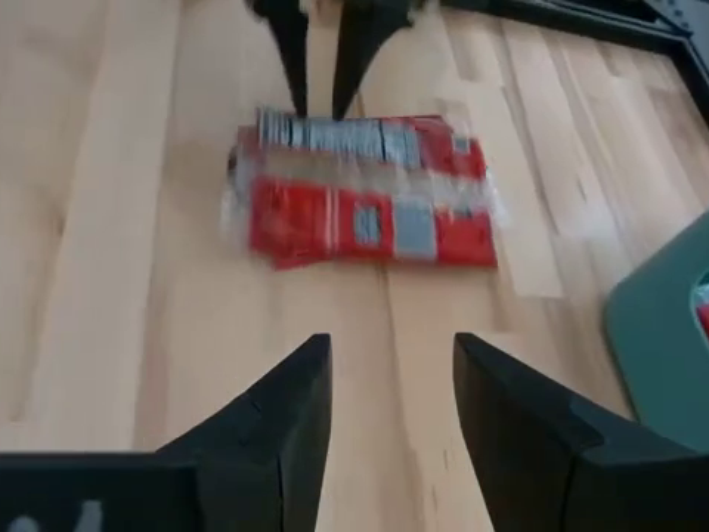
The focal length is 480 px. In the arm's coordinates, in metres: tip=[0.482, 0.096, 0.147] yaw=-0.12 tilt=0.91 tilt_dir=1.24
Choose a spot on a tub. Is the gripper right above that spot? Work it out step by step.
Tub: pixel (681, 348)
Going straight down, the gripper lands at: (292, 454)
Offset right in the image: about 0.206 m
Offset up in the image: about 0.055 m
Image right, in the arm's axes = (cos(yaw), sin(yaw)) = (cos(-0.12), sin(-0.12)) = (0.993, -0.120)
Image up, in the arm's axes = (-sin(yaw), cos(yaw)) = (0.120, 0.993)
Move = offset right * image right + offset up * image up = 0.206 * (0.993, -0.120) + 0.055 * (0.120, 0.993) = (0.211, 0.030) m
Target = tip + move = (0.482, 0.096) + (0.211, 0.030) = (0.693, 0.126) m
Distance to move = sqrt(0.211^2 + 0.030^2) = 0.213 m
Lined up (within 0.02 m)? 0.213 >= 0.02, so no
